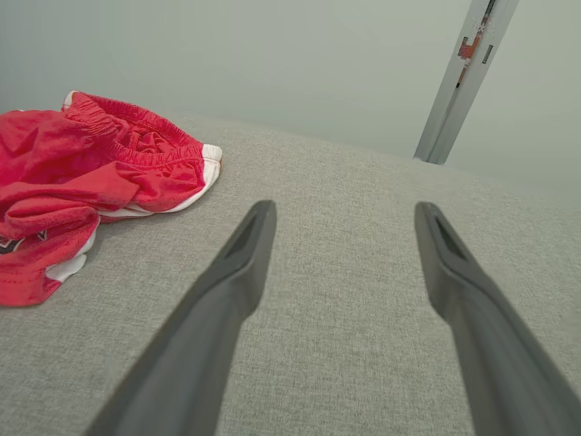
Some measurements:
<question>What distance separates the spot at pixel column 443, row 358 from the camera (centimetres)? Return JSON.</question>
<answer>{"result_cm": 20.9}</answer>
<question>As seen in the photo, which lies farther from the camera: the spot at pixel column 365, row 213 or the spot at pixel column 517, row 132? Return JSON.</question>
<answer>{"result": "spot at pixel column 517, row 132"}</answer>
<question>How much distance separates the camera from the spot at pixel column 88, row 198 (centimetres)? Return JSON.</question>
<answer>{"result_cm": 23.4}</answer>
<question>Estimate the distance between the camera and the spot at pixel column 345, row 133. Answer in centimetres. Return JSON.</question>
<answer>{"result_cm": 74.0}</answer>
<question>Can you estimate how far the spot at pixel column 88, row 198 is from the spot at pixel column 66, row 210 (centimetres)? Return JSON.</question>
<answer>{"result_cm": 1.9}</answer>
